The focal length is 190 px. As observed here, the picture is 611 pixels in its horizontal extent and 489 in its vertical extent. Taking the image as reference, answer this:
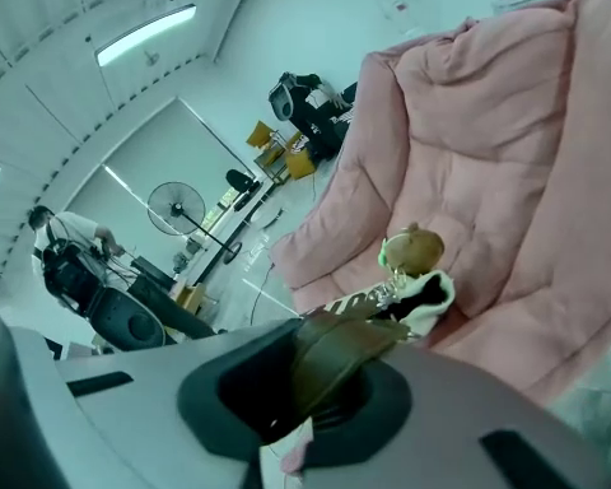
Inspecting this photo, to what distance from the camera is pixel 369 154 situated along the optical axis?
0.468 meters

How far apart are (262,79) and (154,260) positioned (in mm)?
3500

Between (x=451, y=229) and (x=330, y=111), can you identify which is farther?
(x=330, y=111)

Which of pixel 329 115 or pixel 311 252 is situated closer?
pixel 311 252

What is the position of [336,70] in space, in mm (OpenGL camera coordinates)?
(422, 2233, -1913)

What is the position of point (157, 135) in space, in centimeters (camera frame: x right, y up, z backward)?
(-248.4, 178.5, -241.5)

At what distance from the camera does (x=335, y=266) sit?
1.925 feet

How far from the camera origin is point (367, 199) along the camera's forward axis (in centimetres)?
51.7

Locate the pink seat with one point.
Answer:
(528, 122)

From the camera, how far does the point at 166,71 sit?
6.564 feet

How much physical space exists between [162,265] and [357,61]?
160.61 inches

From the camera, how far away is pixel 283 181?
3.351m

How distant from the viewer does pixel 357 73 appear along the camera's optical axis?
6.008 ft

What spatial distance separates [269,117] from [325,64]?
1.580 metres

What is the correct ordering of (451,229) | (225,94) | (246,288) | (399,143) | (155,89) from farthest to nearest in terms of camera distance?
(225,94) → (155,89) → (246,288) → (399,143) → (451,229)

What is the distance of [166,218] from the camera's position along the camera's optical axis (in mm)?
2233

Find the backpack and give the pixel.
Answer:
(413, 292)

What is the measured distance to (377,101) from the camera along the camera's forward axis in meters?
0.392

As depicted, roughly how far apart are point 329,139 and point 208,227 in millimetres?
2442
